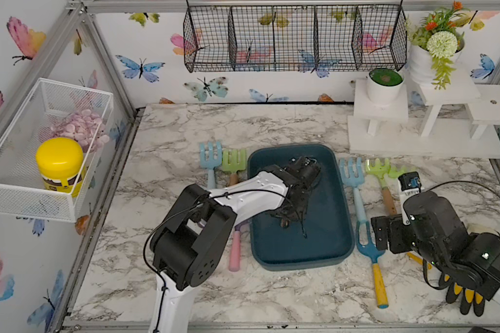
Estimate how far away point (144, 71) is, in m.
1.157
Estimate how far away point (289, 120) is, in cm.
121.1
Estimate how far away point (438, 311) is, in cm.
83.8
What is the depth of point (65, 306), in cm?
88.5
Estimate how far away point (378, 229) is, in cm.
69.1
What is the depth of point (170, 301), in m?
0.570
